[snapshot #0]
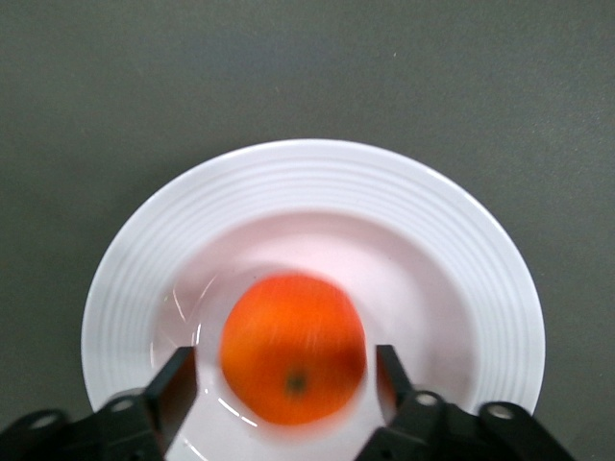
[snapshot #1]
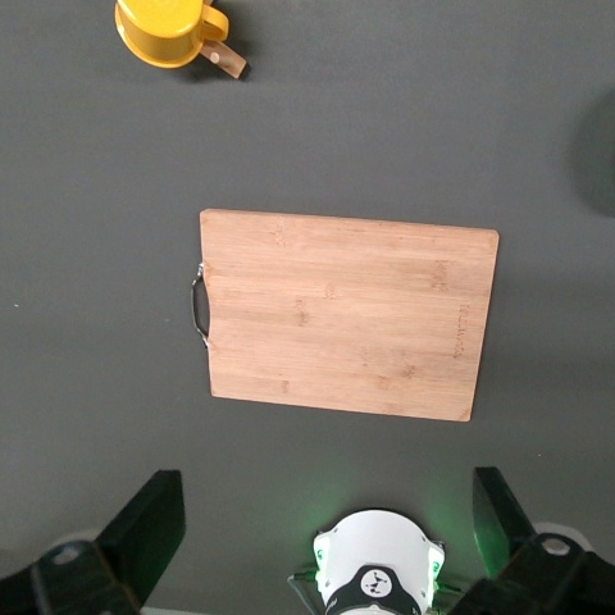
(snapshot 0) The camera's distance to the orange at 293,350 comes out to 14.5cm.
